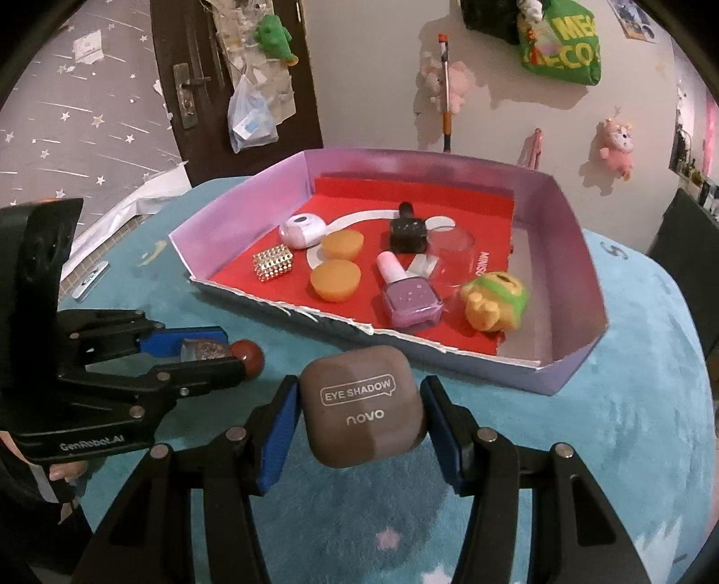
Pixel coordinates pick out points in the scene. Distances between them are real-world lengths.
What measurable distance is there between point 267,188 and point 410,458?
1.000 ft

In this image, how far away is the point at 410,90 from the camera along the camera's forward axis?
89.8 cm

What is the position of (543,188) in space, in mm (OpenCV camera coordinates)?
(195, -130, 223)

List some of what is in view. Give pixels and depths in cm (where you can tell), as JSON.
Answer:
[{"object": "tray", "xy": [593, 289], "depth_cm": 10.7}, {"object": "teal cloth", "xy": [629, 449]}, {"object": "brown eye shadow case", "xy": [361, 415], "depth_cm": 9.6}, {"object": "dark door", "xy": [202, 90]}]

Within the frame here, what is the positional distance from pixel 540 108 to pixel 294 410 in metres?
1.26

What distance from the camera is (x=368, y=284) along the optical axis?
219mm

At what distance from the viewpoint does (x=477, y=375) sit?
146 mm

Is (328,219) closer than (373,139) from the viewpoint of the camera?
Yes

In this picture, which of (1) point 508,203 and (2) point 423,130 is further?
(2) point 423,130

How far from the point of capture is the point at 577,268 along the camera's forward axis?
0.14 m

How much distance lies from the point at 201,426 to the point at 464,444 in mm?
159

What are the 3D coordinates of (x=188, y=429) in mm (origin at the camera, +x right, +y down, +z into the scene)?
(-115, 79, 147)

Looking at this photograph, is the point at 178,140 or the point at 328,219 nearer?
the point at 328,219

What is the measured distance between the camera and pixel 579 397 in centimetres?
12.9

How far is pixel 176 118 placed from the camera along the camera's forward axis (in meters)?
0.57

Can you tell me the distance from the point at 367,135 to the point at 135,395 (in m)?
1.40

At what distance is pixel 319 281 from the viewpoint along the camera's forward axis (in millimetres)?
202

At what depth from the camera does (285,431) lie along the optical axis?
3.55 inches
